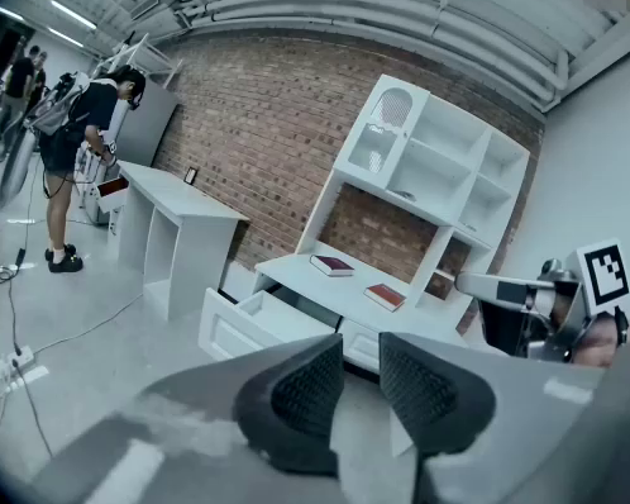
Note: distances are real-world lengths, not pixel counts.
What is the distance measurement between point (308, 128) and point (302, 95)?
0.310m

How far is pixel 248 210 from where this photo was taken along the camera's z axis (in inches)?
57.35

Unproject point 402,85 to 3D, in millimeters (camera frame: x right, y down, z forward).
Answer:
(441, -909, 739)

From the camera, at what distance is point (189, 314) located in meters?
1.244

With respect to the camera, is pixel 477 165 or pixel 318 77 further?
pixel 318 77

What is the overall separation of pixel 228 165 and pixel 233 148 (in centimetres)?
14.4

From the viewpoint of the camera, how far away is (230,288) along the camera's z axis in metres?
1.554

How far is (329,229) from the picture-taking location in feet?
4.216

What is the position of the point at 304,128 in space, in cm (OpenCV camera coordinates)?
(-10.8, -90.0, 125.0)

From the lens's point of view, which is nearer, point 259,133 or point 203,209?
point 203,209

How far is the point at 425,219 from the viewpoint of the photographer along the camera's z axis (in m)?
1.082

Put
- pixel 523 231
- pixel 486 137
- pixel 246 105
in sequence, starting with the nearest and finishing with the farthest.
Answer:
1. pixel 486 137
2. pixel 523 231
3. pixel 246 105

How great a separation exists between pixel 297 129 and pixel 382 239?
3.337ft

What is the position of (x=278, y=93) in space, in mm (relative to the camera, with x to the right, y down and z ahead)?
(-348, -1273, 1274)

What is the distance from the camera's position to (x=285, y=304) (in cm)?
78.4

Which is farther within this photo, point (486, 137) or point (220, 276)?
point (220, 276)

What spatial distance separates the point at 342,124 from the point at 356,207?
60.9cm

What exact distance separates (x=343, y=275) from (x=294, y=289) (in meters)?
0.397

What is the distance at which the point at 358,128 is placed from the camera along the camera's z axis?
0.851 m

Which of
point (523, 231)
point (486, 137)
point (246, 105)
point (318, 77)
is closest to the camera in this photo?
point (486, 137)

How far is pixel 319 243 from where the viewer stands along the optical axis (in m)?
1.238

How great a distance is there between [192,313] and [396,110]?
1813 millimetres

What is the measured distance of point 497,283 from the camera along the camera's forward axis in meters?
0.142
